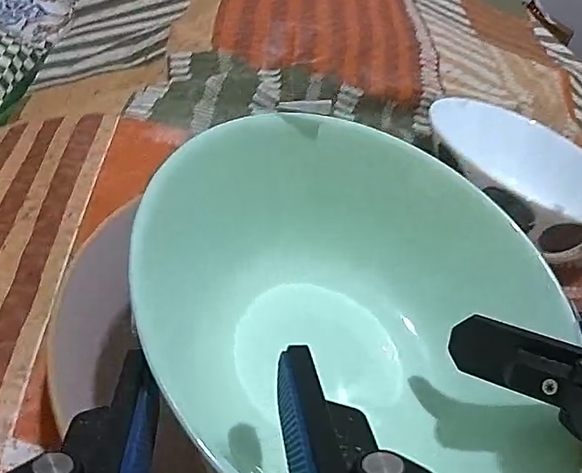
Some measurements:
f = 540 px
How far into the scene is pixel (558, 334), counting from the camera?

Depth: 16.5 cm.

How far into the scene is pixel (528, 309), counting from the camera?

Depth: 17.4 cm.

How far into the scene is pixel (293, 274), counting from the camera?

Depth: 18.2 cm.

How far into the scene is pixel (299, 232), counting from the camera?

Depth: 18.2 cm.

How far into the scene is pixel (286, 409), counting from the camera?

Depth: 10.7 cm.

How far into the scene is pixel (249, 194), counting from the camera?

Depth: 16.6 cm.

